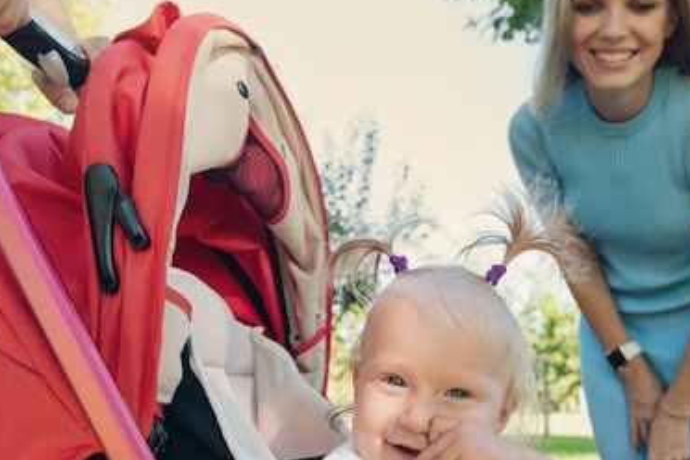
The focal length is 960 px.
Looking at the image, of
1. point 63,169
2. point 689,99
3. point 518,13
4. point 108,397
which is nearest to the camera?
point 108,397

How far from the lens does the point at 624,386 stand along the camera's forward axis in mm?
2644

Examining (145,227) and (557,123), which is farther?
(557,123)

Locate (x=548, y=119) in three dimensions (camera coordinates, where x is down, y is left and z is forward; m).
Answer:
(-0.30, -0.56, 2.64)

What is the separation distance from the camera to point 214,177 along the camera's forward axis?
1.72 meters

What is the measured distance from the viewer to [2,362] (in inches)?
51.4

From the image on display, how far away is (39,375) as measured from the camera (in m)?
1.28

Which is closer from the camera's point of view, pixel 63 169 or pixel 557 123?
pixel 63 169

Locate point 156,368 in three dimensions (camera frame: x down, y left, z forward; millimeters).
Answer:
(188, 256, 1317)

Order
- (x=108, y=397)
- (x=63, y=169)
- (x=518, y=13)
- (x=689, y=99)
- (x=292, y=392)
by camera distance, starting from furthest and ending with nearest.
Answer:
(x=518, y=13) > (x=689, y=99) > (x=292, y=392) > (x=63, y=169) > (x=108, y=397)

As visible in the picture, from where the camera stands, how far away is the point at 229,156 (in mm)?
1614

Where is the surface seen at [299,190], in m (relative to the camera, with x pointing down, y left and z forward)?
(-0.08, 0.09, 1.92)

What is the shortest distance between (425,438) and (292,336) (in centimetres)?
55

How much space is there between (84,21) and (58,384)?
1712cm

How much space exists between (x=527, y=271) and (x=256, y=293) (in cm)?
60

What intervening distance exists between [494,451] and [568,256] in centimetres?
67

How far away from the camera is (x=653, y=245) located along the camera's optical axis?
2547 mm

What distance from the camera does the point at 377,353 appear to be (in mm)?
1677

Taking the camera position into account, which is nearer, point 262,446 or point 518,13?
point 262,446

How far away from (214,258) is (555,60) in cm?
118

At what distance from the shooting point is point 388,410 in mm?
1622

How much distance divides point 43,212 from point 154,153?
0.22 metres

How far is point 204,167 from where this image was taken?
156cm
